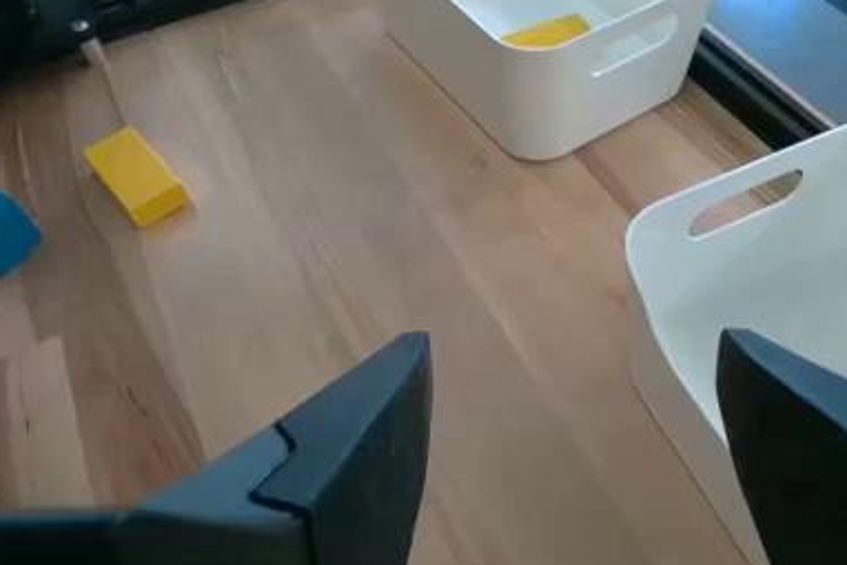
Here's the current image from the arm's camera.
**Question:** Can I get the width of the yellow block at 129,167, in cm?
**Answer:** 2.8cm

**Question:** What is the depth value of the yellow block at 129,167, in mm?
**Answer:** 380mm

